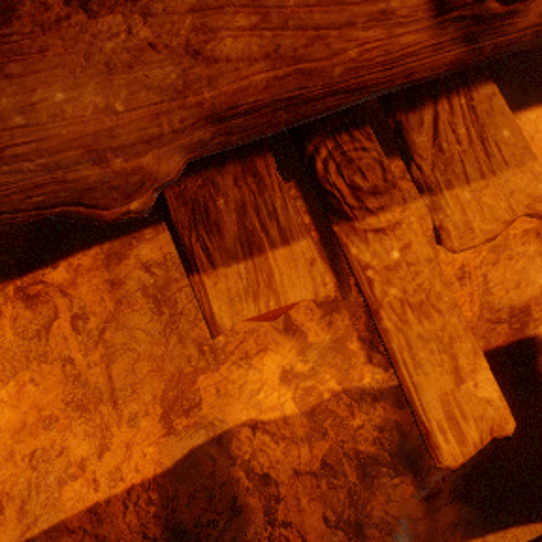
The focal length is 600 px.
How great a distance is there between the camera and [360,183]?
1.22 metres

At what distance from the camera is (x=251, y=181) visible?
117 centimetres

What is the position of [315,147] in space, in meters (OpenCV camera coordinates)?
(0.08, -0.24, 1.23)

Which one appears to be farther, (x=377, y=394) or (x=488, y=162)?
(x=377, y=394)

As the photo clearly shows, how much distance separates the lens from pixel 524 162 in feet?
4.28

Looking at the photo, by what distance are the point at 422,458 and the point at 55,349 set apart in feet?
3.27

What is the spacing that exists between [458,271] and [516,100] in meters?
0.49

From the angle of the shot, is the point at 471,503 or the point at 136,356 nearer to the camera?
the point at 136,356

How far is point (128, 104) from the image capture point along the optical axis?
2.89 ft

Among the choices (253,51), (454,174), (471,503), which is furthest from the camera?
(471,503)

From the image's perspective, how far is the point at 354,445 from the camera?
5.35 feet

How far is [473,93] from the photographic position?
133cm

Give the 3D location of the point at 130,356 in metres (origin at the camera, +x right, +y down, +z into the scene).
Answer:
(-0.35, 0.21, 1.44)

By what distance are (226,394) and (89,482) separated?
16.0 inches

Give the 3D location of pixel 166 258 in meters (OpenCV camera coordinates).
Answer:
(-0.27, -0.03, 1.49)

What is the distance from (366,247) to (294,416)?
61 cm

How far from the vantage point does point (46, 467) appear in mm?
1355

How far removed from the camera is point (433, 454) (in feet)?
3.69

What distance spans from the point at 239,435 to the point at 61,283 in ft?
1.98

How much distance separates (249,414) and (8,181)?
0.93 metres

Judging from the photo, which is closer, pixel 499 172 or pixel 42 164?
pixel 42 164

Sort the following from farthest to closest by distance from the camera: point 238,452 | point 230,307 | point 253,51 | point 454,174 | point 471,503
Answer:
point 471,503 → point 238,452 → point 454,174 → point 230,307 → point 253,51

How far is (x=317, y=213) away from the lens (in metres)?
1.61
